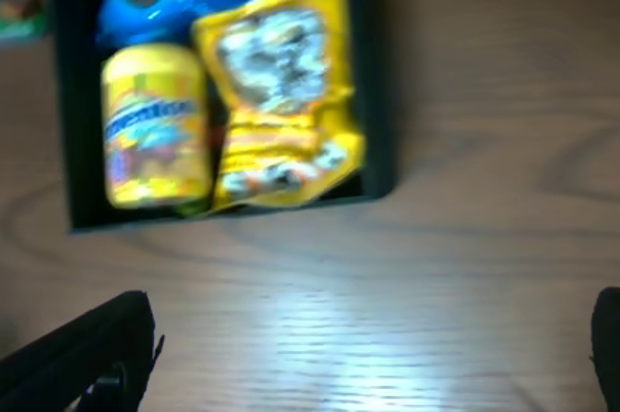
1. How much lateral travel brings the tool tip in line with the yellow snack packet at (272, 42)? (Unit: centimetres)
Probably 5.9 centimetres left.
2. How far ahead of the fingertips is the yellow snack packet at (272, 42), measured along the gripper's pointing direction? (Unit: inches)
Close to 8.7 inches.
